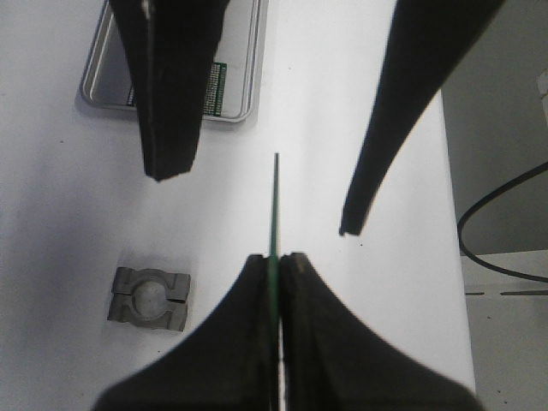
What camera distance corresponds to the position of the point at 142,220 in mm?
325

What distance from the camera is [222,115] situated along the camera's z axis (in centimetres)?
36.3

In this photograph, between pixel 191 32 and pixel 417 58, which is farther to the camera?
pixel 191 32

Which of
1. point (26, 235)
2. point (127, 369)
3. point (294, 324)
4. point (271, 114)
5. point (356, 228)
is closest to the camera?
point (294, 324)

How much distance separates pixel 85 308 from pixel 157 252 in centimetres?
6.1

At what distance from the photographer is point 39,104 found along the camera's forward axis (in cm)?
35.1

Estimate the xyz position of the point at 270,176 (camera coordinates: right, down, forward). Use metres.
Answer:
(-0.004, -0.008, 0.350)

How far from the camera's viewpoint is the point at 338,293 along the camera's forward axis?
31.9cm

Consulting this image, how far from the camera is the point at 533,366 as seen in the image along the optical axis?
592 mm

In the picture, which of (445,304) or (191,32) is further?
(445,304)

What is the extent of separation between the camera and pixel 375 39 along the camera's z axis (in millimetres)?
415

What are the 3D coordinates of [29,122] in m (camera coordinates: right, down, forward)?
(-0.199, -0.052, 0.344)

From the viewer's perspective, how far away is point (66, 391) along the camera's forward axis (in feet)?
0.910

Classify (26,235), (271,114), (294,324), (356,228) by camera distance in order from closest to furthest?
(294,324)
(356,228)
(26,235)
(271,114)

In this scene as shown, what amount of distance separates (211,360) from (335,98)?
346 millimetres

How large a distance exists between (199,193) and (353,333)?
0.275m

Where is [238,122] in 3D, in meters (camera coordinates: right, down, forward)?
(-0.032, -0.055, 0.365)

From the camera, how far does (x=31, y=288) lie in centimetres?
29.8

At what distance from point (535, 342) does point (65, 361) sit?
61.2 cm

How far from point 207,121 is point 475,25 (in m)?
0.290

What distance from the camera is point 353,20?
422mm

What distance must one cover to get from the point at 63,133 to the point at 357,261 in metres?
0.258

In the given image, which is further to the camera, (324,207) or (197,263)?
(324,207)
